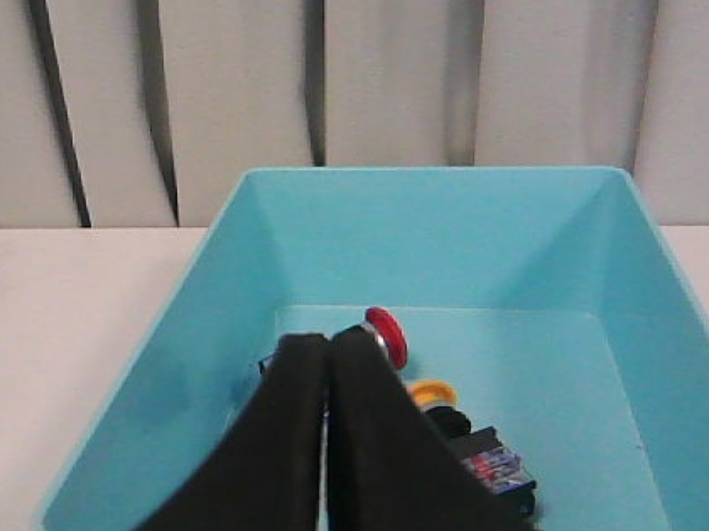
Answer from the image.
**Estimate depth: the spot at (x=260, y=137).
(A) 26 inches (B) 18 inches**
(A)

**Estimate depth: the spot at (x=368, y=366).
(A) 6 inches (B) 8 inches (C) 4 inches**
(C)

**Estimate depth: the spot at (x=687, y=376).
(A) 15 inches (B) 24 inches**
(A)

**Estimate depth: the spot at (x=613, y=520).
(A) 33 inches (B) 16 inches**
(B)

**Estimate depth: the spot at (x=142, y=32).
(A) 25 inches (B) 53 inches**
(A)

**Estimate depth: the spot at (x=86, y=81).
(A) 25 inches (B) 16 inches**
(A)

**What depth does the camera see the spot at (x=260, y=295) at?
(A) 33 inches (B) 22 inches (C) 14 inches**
(B)

